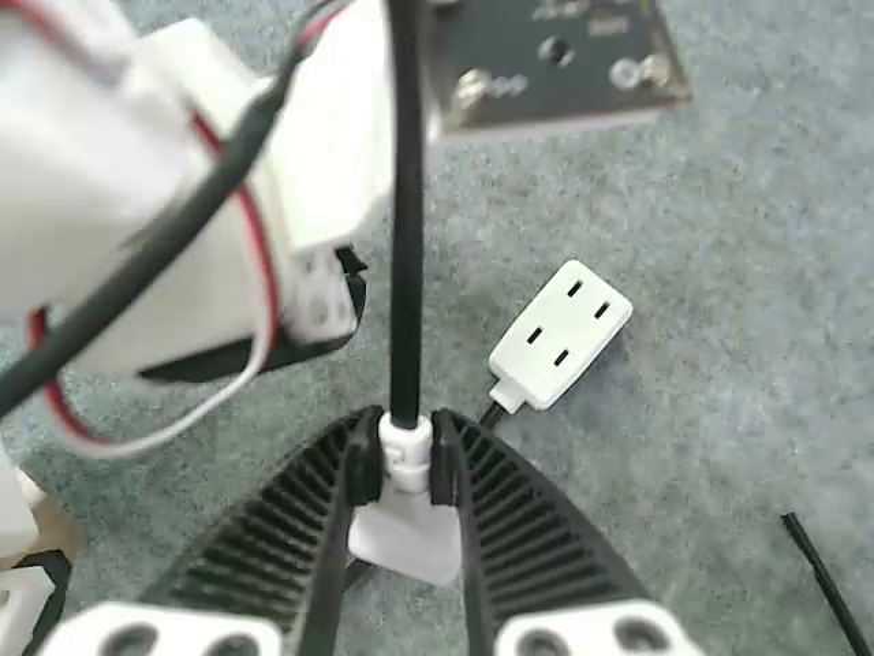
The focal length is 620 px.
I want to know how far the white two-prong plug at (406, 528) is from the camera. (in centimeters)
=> 14.1 centimeters.
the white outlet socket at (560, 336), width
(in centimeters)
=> Approximately 3.1 centimeters.
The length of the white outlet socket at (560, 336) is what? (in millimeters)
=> Approximately 60 millimeters.
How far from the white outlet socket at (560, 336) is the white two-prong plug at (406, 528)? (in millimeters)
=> It's about 107 millimeters.
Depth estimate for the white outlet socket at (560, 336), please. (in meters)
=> Estimated at 0.224 meters.
